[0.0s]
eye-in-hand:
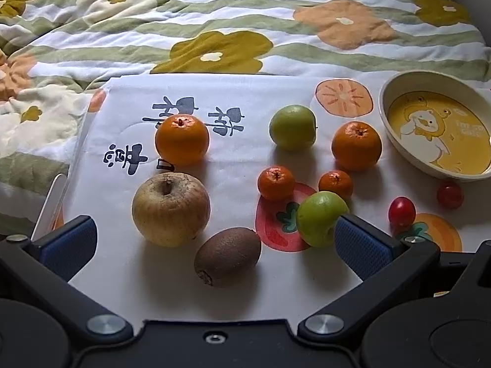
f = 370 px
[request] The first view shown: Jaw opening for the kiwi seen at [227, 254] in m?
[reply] 0.044 m.
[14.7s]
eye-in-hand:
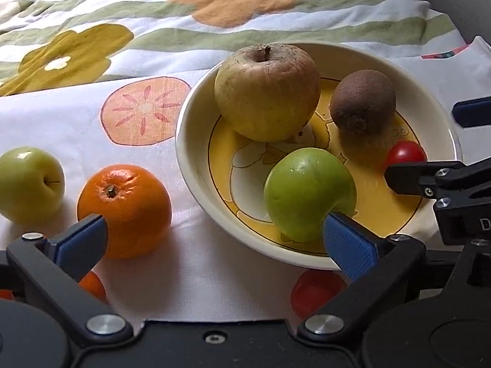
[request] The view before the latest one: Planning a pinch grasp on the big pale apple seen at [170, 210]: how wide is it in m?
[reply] 0.071 m.
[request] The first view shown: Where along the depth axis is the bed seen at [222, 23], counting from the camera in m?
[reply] 0.976 m.
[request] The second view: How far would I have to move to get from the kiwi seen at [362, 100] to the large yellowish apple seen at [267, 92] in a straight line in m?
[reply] 0.074 m.
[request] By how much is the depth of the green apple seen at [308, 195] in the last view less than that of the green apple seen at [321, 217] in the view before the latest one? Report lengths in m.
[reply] 0.130 m.
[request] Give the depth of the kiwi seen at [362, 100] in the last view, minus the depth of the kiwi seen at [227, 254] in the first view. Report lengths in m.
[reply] -0.062 m.
